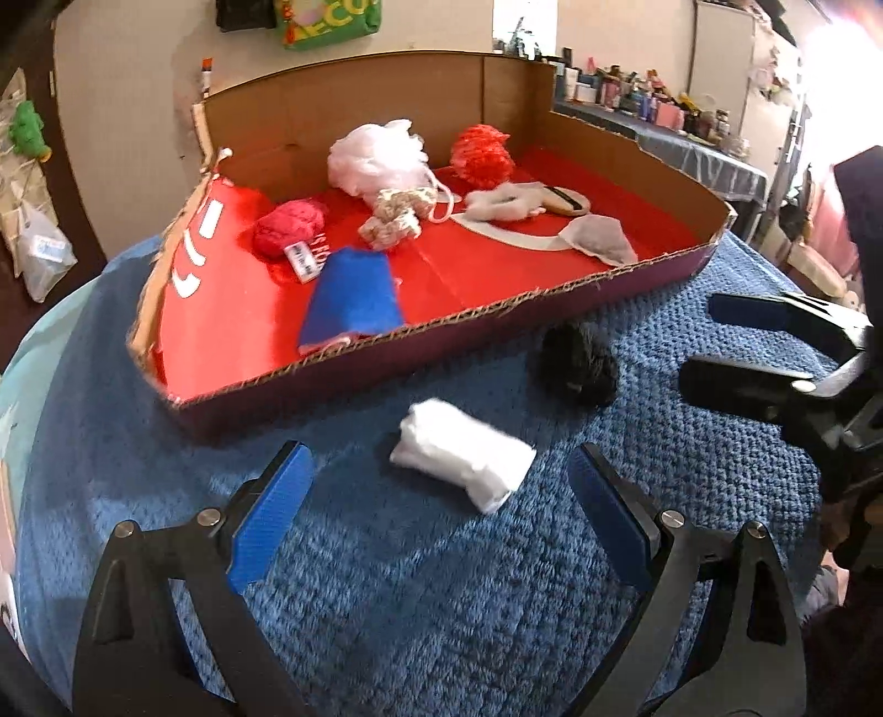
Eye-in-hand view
Q: Starting from the middle of the photo, should the arm slide left or right to avoid the cardboard box at (280, 123)?
A: right
Q: If the image were cropped to keep only x >= width / 2, would the red knitted ball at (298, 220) be cut out?
A: yes
Q: To centre the cardboard box at (280, 123), which direction would be counterproductive to pan, right or left?
A: right
